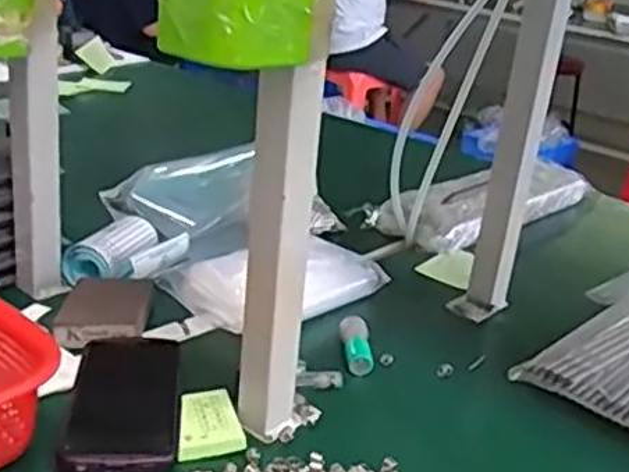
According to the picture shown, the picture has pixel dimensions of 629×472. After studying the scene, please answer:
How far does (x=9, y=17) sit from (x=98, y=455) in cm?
34.9

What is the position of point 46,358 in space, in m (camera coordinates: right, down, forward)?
(-0.176, 0.081, 0.555)

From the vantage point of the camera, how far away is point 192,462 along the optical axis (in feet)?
1.91

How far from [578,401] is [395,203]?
386 mm

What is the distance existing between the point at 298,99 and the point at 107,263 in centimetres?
36.7

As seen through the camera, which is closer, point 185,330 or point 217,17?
point 217,17

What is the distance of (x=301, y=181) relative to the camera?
22.01 inches

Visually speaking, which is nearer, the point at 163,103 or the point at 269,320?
the point at 269,320

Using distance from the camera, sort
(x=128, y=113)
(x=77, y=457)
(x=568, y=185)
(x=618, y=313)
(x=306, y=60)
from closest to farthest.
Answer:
(x=306, y=60)
(x=77, y=457)
(x=618, y=313)
(x=568, y=185)
(x=128, y=113)

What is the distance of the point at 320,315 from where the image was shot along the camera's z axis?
2.643ft

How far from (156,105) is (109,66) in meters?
0.26

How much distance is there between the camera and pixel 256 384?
2.012 ft

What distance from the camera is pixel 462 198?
3.477 feet

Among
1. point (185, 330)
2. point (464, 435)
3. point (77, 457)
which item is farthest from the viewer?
point (185, 330)

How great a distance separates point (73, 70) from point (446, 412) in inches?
54.22

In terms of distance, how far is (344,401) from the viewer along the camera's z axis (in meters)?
0.69

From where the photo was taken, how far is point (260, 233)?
57.0cm

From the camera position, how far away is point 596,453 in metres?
0.66

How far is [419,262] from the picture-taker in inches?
37.68

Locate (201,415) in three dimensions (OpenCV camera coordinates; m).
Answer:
(-0.084, 0.133, 0.622)

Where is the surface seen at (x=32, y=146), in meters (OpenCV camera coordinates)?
(-0.252, -0.079, 0.757)

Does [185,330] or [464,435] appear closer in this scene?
[464,435]

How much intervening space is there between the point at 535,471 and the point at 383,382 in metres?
0.15
